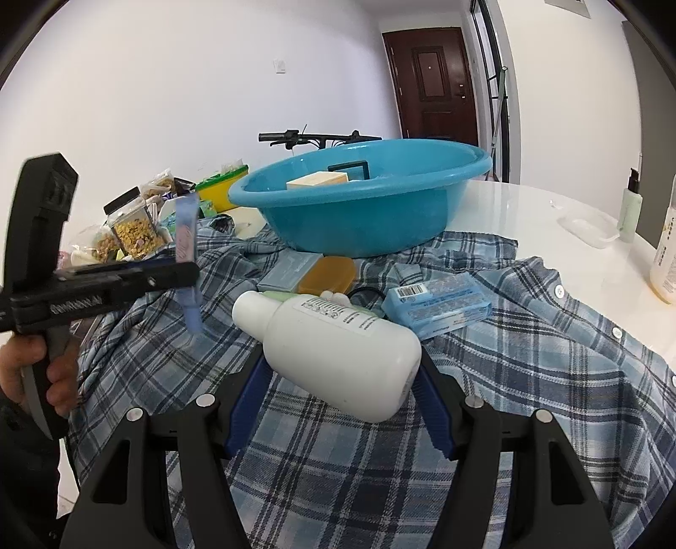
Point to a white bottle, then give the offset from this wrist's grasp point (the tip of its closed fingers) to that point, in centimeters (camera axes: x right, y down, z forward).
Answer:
(333, 342), offset (-0.2, -1.5, -4.0)

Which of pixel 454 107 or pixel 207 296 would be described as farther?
pixel 454 107

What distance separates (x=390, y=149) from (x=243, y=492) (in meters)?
0.506

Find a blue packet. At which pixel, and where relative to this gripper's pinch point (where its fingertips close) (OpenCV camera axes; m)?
[439, 302], offset (0.073, -0.022, 0.048)

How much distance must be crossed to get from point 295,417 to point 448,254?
21.5cm

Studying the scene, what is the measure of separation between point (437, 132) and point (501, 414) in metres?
4.266

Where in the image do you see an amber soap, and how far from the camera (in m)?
(330, 275), 0.240 m

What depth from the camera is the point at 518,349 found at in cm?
15.2

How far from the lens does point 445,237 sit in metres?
0.288

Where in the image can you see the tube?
[186,236]

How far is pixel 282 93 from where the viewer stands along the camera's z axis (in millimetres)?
1136

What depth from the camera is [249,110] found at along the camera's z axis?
0.970m

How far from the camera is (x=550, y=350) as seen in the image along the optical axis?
13.4 centimetres

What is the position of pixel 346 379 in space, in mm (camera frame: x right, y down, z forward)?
(3, 33, 84)

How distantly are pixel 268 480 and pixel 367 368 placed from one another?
4.28 inches

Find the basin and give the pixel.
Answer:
(359, 220)

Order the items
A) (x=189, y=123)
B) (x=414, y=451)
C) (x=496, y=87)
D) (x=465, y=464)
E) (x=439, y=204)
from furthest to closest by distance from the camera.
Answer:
1. (x=496, y=87)
2. (x=189, y=123)
3. (x=439, y=204)
4. (x=414, y=451)
5. (x=465, y=464)

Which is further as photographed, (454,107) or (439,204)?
(454,107)

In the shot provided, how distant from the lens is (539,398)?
11.7cm

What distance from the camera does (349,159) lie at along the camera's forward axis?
44.5 cm

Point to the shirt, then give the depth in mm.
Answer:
(549,380), 123 mm

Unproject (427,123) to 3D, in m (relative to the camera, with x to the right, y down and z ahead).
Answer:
(1.392, -2.445, 3.269)

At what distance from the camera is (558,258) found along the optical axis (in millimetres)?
217
